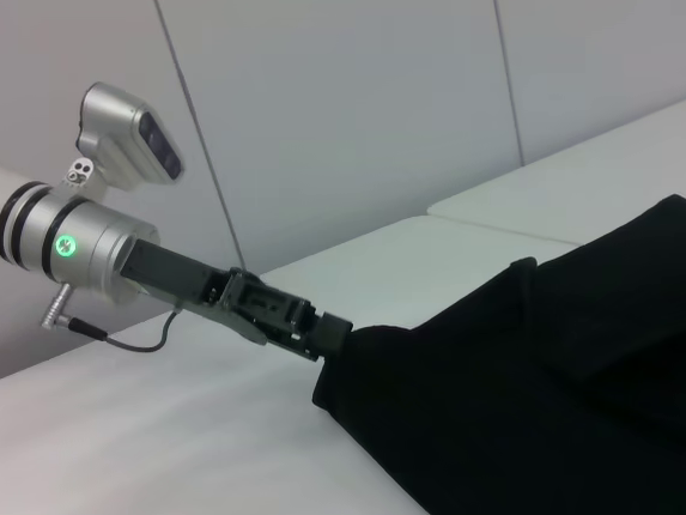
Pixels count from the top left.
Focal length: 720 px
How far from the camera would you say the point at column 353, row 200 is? 87.4 cm or so.
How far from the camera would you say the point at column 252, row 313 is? 43.6 cm or so.
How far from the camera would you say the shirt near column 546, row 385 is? 43.2 cm or so.
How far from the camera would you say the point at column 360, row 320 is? 60.6 cm or so.
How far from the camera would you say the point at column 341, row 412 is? 45.9 cm or so.
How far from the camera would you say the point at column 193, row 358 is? 63.3 cm or so.
